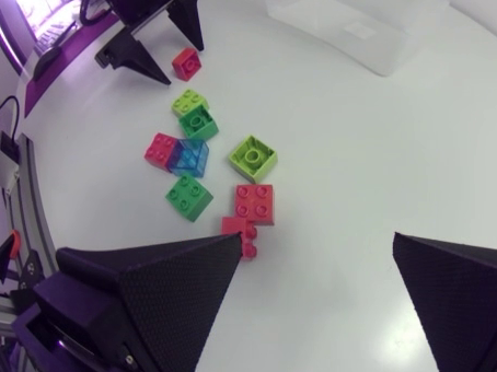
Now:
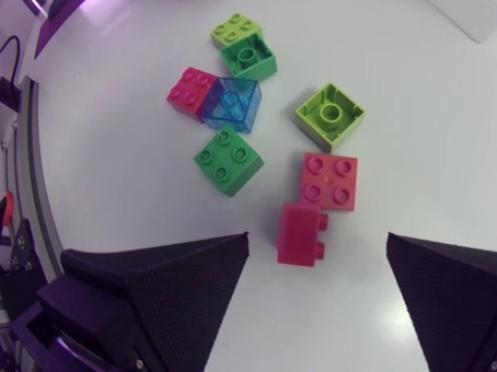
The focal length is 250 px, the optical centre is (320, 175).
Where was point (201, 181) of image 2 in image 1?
[172, 212]
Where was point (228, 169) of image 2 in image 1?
[187, 200]
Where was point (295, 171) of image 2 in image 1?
[233, 198]
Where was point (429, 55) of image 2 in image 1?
[334, 98]
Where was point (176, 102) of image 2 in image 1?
[151, 158]
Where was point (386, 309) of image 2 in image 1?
[314, 295]
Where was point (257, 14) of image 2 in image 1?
[204, 88]
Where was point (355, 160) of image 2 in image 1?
[270, 186]
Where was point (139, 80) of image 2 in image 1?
[122, 142]
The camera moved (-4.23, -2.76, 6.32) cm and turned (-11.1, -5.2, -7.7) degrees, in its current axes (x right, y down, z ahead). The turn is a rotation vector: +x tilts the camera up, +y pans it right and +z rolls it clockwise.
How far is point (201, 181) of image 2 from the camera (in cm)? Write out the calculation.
Same point in image 1: (172, 212)
Lens distortion: too large to triangulate
Depth ≈ 15.8 cm
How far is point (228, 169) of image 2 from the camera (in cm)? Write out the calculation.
Same point in image 1: (187, 200)
Lens distortion: too large to triangulate
Depth ≈ 13.9 cm
